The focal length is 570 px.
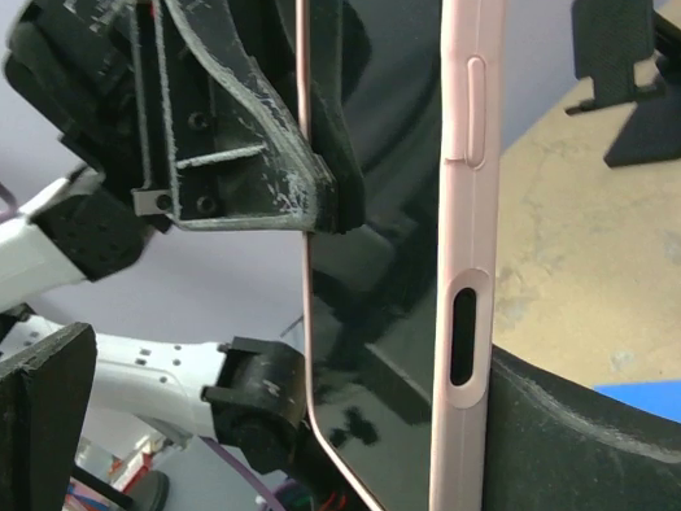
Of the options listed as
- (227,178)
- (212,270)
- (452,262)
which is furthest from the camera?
(212,270)

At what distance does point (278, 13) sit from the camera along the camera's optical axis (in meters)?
0.197

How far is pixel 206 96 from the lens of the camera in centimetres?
19.7

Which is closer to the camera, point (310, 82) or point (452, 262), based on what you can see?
point (452, 262)

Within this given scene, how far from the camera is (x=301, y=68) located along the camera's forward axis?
0.534 ft

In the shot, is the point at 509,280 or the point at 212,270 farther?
the point at 212,270

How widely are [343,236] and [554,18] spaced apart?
0.616 meters

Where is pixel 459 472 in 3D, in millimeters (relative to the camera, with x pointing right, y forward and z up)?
(23, 111, -42)

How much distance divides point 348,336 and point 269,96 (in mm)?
73

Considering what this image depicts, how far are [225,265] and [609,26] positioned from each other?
18.81 inches

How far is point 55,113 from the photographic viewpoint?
0.284 m

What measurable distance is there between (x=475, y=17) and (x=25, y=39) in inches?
9.40

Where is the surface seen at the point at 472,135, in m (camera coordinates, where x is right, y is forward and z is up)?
(0.022, 0.098, 0.020)

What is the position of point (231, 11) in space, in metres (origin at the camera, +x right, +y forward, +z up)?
(-0.038, 0.193, 0.084)

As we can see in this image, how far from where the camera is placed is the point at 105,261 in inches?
12.92

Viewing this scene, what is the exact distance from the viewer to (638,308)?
1.336 ft

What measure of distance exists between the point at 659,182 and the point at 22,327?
0.536 m

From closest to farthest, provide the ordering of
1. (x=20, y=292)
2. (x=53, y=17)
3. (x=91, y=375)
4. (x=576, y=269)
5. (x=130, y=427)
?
(x=91, y=375), (x=53, y=17), (x=20, y=292), (x=576, y=269), (x=130, y=427)

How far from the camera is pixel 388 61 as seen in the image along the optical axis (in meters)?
0.119

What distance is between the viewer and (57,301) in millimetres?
705

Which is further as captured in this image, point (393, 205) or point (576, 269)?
point (576, 269)

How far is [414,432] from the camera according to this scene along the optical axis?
11.7 cm
